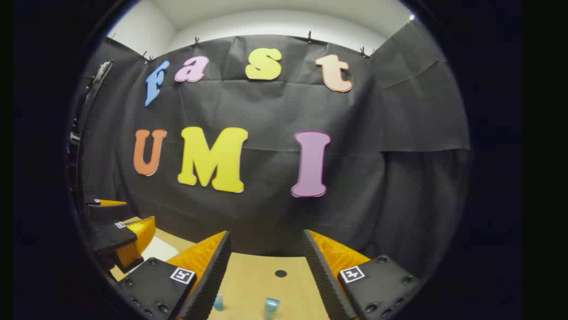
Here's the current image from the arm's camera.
[request] Need the closer of the suitcase at (159, 249) and point (406, 194) to the camera. Reply in plain English.
[reply] The suitcase at (159, 249) is the nearer one.
[request] Using depth, how far is point (213, 156) from the suitcase at (159, 249)? Roughly is fine. Reply in plain English.
[reply] Roughly 0.61 meters.
[request] Distance of point (213, 219) from camera < 2 meters?
[reply] Yes
[request] Estimate how far from the lens point (213, 156) is. Roughly is fine. Reply in plain English.
[reply] That's 0.74 meters.
[request] Depth estimate for point (309, 173), please. Roughly is fine. Reply in plain English.
[reply] The depth is 0.75 meters.
[request] Length of the straight line joining point (350, 198) and point (213, 219)? Roughly is fine. Reply in plain English.
[reply] 0.66 meters
